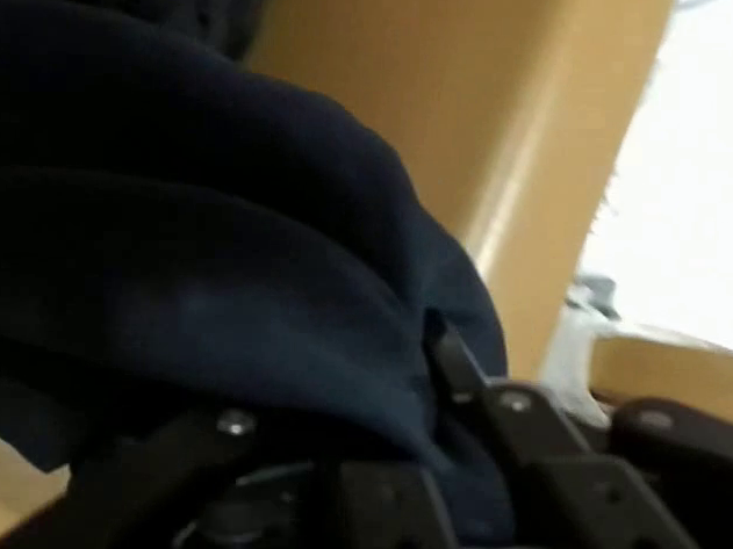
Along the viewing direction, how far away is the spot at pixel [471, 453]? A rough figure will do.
It's 13 centimetres away.
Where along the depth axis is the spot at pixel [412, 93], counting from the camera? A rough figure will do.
Roughly 75 centimetres.
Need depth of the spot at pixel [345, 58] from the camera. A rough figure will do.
Estimated at 80 centimetres.
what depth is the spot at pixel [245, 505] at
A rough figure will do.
Close to 12 centimetres.
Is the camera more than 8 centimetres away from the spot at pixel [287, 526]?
Yes
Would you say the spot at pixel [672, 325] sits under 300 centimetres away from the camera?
Yes
